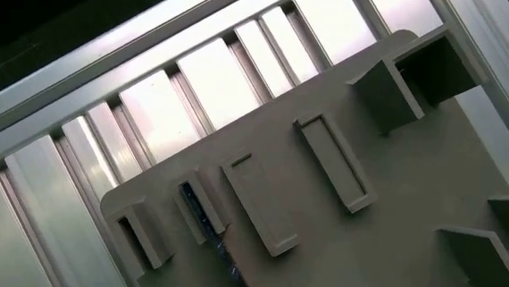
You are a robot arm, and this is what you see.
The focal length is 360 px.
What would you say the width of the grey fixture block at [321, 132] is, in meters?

0.018 meters

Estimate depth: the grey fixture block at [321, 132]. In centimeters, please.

19.0 centimeters

